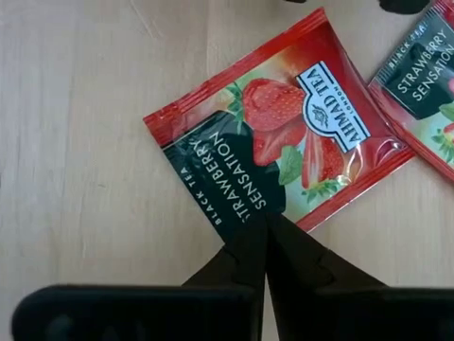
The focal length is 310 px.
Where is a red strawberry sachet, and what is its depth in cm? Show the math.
Location: (276, 140)
Opposite edges: (192, 195), (365, 87)
Apparent size = sqrt((365 - 192)^2 + (195 - 87)^2) = 204 px
Real size ≈ 7.5 cm
Depth = focal length * real size / apparent size = 310 * 7.5 / 204 = 11.4 cm
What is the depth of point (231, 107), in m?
0.11
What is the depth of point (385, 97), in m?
0.12
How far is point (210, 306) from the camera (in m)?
0.04
